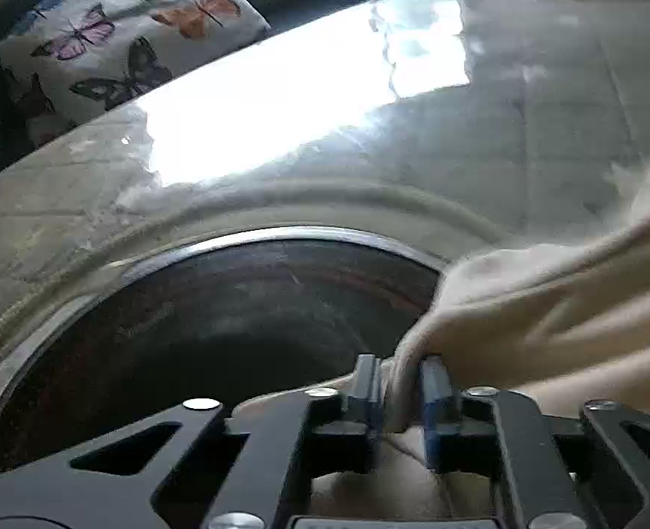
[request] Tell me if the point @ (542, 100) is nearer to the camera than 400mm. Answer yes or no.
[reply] yes
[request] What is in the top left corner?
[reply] White fabric with a butterfly print
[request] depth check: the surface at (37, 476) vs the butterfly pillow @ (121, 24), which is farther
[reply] the butterfly pillow @ (121, 24)
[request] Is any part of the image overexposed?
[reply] Yes, the bright glare near the top
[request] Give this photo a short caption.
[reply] Gripper holding beige cloth by a round opening
